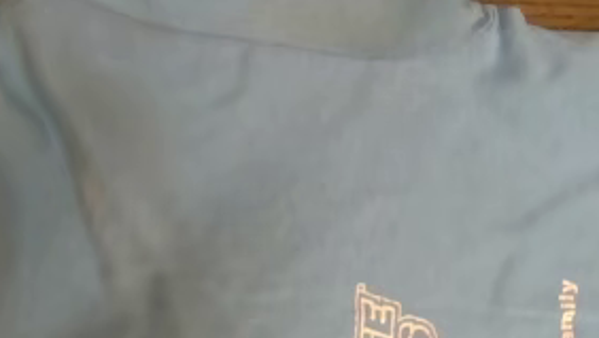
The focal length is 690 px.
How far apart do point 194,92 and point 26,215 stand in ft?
0.247

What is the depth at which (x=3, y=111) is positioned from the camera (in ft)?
0.785

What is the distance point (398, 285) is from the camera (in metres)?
0.271

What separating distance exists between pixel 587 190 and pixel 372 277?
0.312 feet

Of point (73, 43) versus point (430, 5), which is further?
point (430, 5)

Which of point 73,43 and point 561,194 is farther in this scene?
point 561,194

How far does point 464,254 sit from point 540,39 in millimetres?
90

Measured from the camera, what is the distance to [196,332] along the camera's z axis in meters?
0.255

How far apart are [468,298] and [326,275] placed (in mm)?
58

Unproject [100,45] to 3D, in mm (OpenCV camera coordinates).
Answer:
(-72, -45, 245)

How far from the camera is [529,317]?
28.2 cm

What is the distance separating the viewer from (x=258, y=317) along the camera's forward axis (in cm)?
26.0

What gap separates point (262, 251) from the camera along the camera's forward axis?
26.0 centimetres

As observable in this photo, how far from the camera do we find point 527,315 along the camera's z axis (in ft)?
0.924

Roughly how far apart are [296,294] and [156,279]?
0.053 meters

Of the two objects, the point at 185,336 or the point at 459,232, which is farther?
the point at 459,232

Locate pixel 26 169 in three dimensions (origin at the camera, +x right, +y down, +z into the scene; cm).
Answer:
(-9.8, 0.0, 24.1)

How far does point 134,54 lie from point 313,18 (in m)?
0.068

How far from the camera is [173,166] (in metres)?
0.252

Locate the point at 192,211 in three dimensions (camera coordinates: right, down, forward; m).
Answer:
(-0.040, 0.016, 0.254)

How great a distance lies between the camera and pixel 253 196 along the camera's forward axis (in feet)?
0.847
